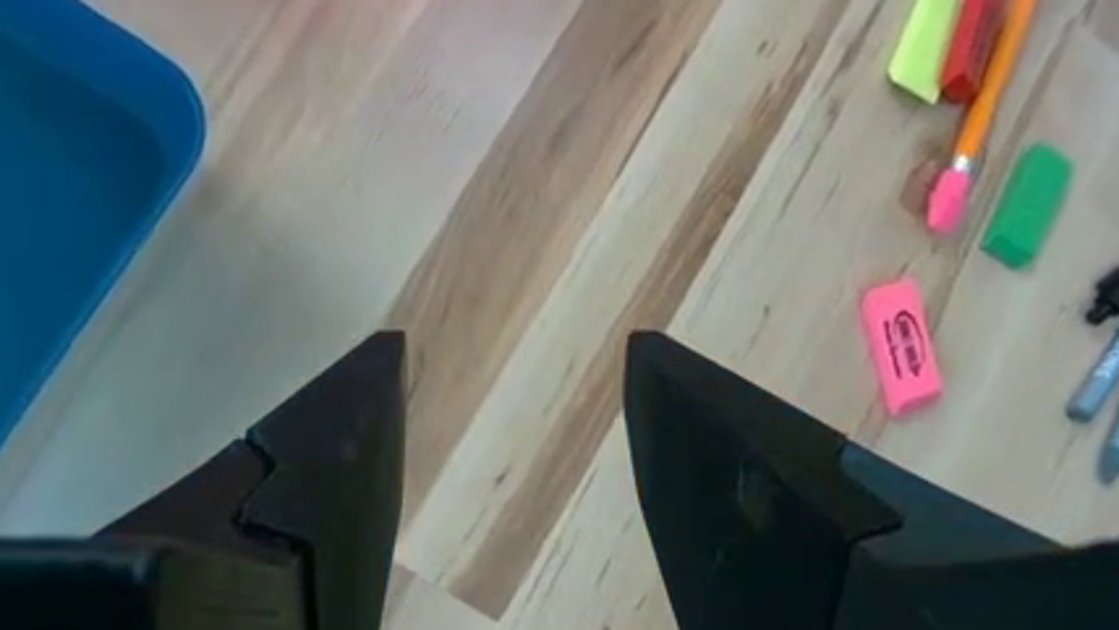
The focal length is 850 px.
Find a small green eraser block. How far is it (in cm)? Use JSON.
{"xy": [1036, 189], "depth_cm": 33.6}
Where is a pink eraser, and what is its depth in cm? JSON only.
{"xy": [892, 307], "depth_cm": 31.9}
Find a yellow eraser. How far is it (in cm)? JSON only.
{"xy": [921, 53], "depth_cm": 32.5}
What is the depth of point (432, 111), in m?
0.283
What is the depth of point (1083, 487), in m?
0.340
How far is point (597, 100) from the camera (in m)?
0.297
